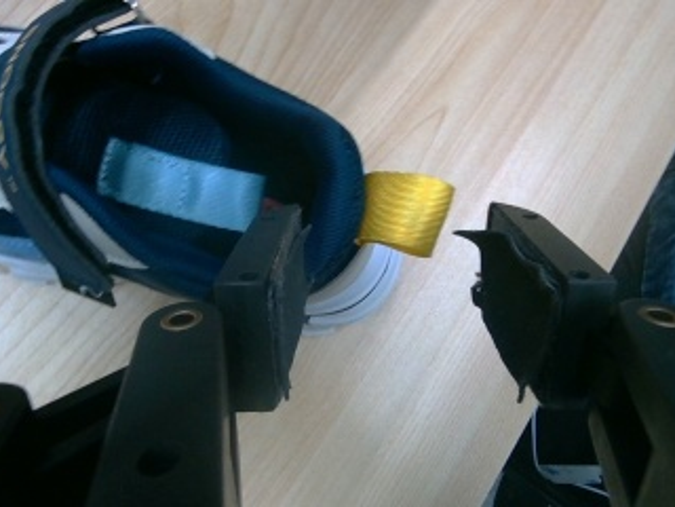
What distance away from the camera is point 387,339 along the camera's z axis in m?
0.22

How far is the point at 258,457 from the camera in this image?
20.4 cm

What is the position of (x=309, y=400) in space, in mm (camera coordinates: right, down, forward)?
(-13, 67, 210)

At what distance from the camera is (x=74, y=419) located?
69 mm

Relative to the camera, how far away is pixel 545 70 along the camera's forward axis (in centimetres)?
24.7

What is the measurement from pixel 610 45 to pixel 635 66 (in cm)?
2.0

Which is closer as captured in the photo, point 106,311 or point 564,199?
point 106,311

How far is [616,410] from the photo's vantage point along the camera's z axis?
0.235ft

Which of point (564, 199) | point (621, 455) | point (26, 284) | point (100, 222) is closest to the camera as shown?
point (621, 455)

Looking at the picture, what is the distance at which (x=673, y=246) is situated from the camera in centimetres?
29.3

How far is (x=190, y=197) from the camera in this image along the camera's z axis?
15.7 centimetres

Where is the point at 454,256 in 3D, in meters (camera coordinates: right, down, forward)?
(0.059, 0.002, 0.227)

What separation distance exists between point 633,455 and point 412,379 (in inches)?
6.10

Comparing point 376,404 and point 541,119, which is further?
point 541,119

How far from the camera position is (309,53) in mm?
228

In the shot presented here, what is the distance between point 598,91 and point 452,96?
0.09 metres

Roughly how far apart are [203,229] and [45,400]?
0.11 metres
